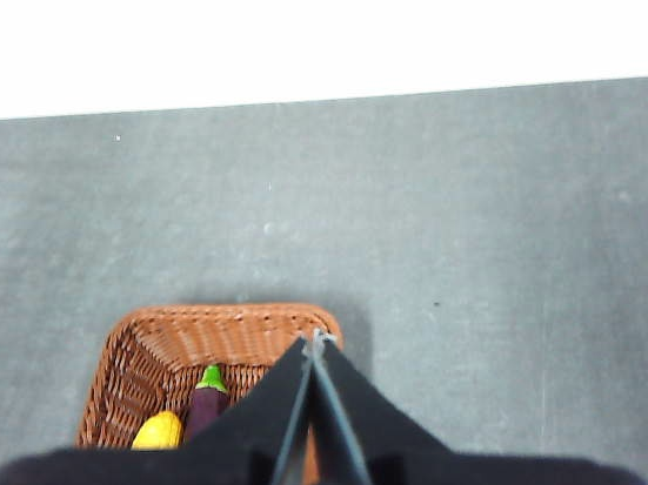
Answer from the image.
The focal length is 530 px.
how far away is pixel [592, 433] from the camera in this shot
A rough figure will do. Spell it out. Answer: Forty-one centimetres
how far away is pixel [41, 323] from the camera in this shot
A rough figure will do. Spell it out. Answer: Fifty-two centimetres
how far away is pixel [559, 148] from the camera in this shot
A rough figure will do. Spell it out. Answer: Fifty-seven centimetres
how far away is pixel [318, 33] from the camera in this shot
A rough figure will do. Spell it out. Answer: Fifty-seven centimetres
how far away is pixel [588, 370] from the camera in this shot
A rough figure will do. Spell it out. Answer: Forty-four centimetres
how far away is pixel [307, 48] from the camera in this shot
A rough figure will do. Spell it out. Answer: Fifty-nine centimetres
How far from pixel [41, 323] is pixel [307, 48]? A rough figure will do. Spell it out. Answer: Forty centimetres
